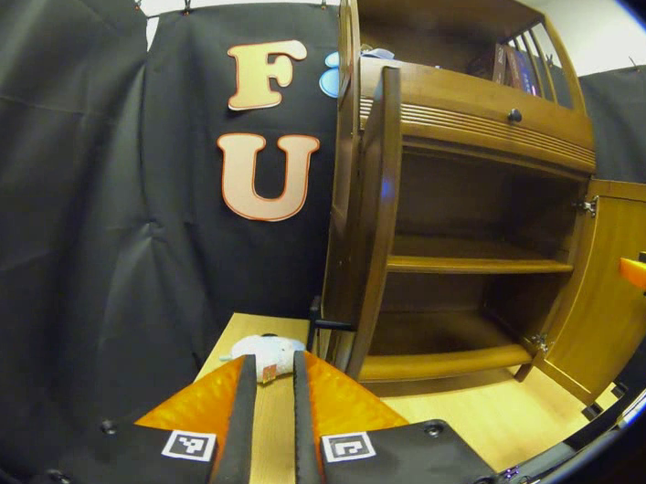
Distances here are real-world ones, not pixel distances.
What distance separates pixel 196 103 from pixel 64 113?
0.480 meters

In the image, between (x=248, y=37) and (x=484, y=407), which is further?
(x=248, y=37)

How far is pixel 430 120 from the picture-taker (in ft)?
1.324

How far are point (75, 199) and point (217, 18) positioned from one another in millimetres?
909

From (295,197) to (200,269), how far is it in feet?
1.489

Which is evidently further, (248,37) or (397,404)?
(248,37)

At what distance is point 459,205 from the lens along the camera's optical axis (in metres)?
0.782

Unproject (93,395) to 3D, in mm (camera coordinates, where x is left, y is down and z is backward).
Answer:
(665, 568, -570)

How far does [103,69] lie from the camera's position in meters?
0.528

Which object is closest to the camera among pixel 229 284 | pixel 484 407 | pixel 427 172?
pixel 484 407

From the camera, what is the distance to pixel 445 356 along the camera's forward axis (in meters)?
0.634

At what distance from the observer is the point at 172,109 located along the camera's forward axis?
79.2 cm

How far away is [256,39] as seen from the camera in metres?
0.785

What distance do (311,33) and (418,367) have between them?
1216 mm

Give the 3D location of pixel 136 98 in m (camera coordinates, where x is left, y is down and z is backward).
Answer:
(0.605, -0.546, -0.716)

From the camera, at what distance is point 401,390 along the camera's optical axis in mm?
611

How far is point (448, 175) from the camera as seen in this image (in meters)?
0.756

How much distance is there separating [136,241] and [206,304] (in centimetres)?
38.6

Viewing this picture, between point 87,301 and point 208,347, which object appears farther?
point 208,347

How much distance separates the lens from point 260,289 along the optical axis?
1.046 m

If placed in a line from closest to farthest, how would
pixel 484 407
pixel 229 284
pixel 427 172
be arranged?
pixel 484 407 → pixel 427 172 → pixel 229 284

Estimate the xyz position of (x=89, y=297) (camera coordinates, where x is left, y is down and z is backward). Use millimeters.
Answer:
(647, 196, -619)

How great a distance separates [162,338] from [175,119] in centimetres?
87.9
